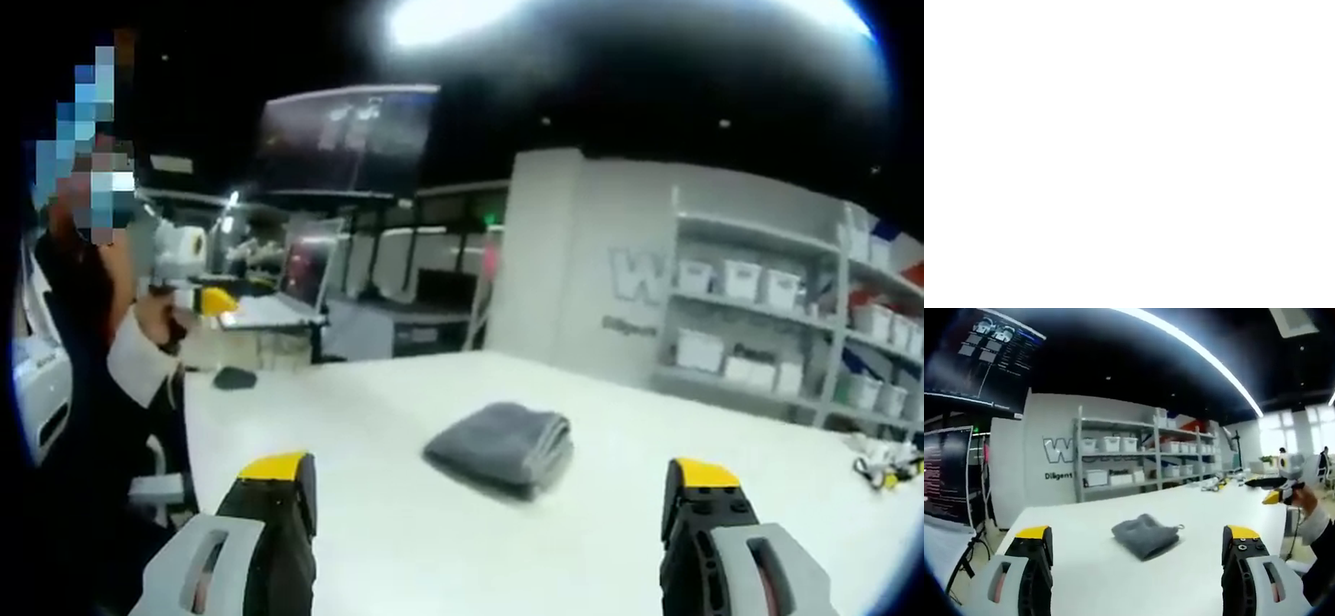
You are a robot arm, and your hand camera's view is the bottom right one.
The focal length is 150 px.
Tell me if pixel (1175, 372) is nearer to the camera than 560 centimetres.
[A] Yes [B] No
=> [A] Yes
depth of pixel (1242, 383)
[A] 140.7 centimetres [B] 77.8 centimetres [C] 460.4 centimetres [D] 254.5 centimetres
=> [D] 254.5 centimetres
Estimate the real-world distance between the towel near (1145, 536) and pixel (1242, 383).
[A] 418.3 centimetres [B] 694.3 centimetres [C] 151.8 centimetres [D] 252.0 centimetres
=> [A] 418.3 centimetres
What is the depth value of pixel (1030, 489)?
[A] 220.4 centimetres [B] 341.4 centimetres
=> [A] 220.4 centimetres
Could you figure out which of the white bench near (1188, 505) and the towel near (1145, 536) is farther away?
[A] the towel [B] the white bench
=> [B] the white bench
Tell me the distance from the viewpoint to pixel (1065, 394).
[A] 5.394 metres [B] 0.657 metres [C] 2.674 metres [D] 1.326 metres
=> [C] 2.674 metres
